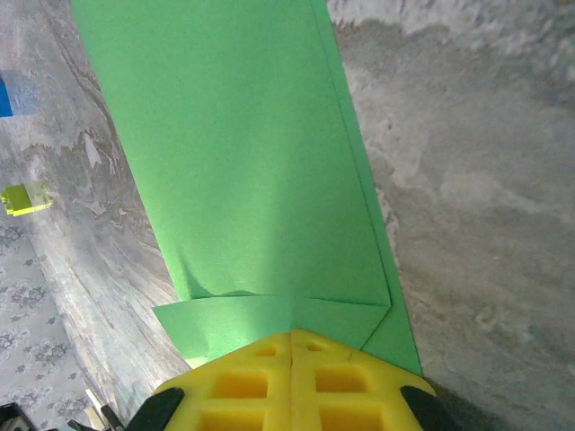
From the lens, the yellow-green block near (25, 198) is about 433 millimeters away.
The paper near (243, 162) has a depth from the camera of 87 millimeters.
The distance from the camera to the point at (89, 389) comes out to 632 millimeters.
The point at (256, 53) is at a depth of 73 millimeters.
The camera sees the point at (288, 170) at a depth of 76 millimeters.
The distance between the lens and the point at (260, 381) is 71 millimeters.
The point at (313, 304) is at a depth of 84 millimeters.
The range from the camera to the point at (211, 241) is 112 millimeters.
